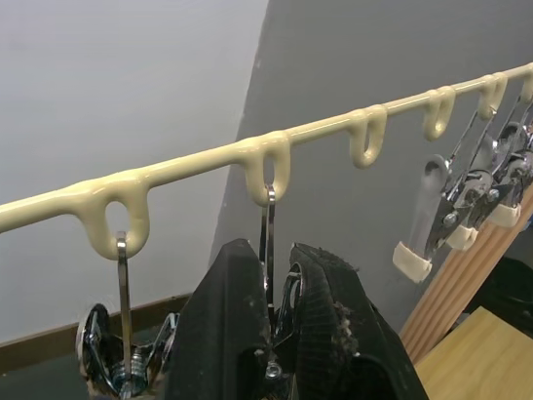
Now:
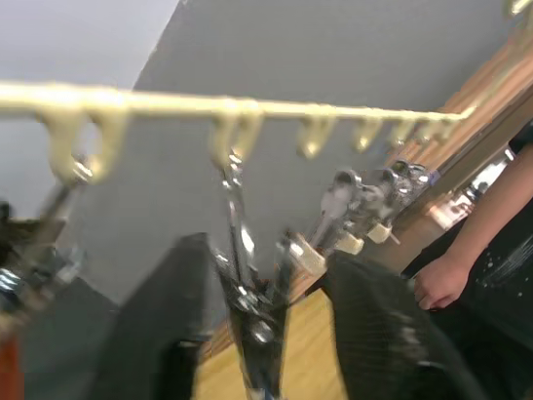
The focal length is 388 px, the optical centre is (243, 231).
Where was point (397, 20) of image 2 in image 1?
out of view
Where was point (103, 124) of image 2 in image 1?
moved
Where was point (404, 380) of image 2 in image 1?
on the gripper
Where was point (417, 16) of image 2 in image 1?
out of view
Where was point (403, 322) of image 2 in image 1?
on the gripper
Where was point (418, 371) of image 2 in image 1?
on the gripper
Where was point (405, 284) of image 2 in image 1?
on the gripper
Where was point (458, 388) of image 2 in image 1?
on the gripper
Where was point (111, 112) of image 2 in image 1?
moved
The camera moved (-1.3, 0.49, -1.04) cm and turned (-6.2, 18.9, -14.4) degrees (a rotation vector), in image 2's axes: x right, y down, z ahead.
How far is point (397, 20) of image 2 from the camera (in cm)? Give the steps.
In image 1: out of view, so can't triangulate
Depth by eye ≈ 68.5 cm
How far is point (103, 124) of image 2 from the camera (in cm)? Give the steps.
In image 1: it moved, so can't triangulate
Depth by eye ≈ 10.3 cm
